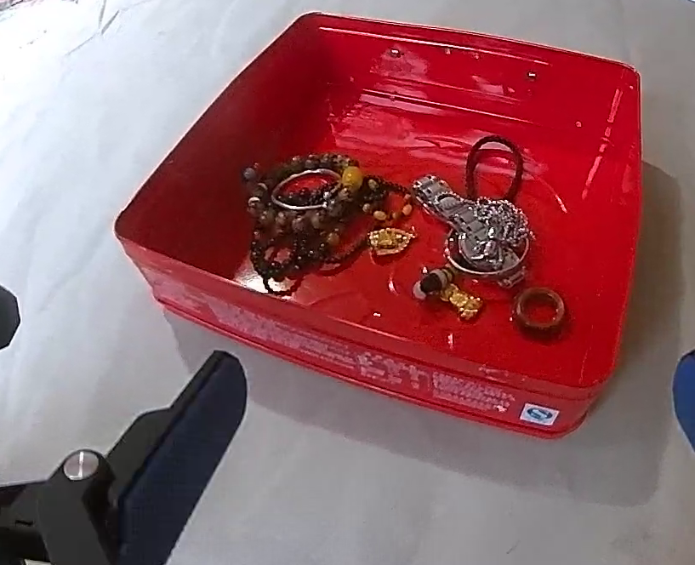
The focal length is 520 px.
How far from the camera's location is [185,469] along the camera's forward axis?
0.091 meters

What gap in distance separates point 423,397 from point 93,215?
0.886 feet

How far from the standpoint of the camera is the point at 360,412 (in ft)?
0.834

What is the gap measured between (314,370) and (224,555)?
4.23 inches

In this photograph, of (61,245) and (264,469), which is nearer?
(264,469)

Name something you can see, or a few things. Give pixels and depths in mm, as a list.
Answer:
- red tin [373, 362]: 229 mm

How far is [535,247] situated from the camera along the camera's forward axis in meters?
0.294

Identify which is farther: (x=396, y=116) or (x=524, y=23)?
(x=524, y=23)

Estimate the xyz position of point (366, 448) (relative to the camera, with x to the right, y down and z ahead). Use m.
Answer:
(0.006, 0.080, 0.243)

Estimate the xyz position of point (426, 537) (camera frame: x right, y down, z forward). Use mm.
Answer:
(30, 116, 215)

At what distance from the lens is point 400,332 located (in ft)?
0.910

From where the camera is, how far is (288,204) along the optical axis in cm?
32.5

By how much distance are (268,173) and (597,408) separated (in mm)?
249

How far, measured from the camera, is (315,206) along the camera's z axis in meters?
0.319

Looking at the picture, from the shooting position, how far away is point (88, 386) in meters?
0.278

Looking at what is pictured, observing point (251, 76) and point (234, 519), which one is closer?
point (234, 519)

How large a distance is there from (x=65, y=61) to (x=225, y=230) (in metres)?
0.371

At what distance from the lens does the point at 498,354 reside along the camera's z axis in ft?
0.856
